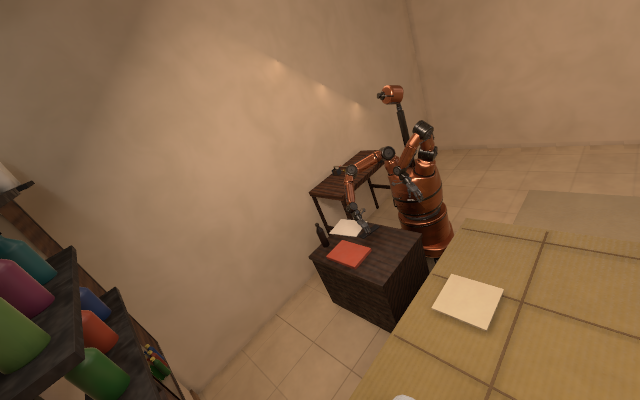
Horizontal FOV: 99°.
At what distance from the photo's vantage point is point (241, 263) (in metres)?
2.300

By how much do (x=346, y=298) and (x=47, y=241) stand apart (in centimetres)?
181.5

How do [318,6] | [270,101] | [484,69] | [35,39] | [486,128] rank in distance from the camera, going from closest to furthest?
[35,39]
[270,101]
[318,6]
[484,69]
[486,128]

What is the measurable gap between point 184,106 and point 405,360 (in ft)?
6.620

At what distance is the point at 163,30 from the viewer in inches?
69.08

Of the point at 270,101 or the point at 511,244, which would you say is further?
the point at 270,101

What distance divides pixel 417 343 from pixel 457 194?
2.266 metres

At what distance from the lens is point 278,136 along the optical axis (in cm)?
241.2

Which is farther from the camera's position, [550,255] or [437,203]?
[437,203]

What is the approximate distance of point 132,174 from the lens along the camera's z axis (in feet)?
5.658

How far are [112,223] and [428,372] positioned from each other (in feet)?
6.284

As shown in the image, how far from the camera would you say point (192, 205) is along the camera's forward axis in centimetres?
198.7

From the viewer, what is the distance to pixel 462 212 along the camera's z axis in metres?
2.864

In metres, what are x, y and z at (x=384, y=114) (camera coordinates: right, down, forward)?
(0.801, -1.062, 3.407)

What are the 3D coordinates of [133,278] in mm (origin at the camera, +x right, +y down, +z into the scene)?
(-1215, 512, 1787)

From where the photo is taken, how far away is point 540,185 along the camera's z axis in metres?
2.788

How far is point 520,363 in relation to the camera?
3.661 feet

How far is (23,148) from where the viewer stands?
4.599 ft

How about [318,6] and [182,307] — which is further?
[318,6]

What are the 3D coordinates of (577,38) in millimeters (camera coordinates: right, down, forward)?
(2497, -1566, 2659)

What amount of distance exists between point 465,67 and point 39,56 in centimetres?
393.7

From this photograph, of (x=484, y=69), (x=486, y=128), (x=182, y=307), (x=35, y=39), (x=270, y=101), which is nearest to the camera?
(x=35, y=39)

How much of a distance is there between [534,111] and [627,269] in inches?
102.33
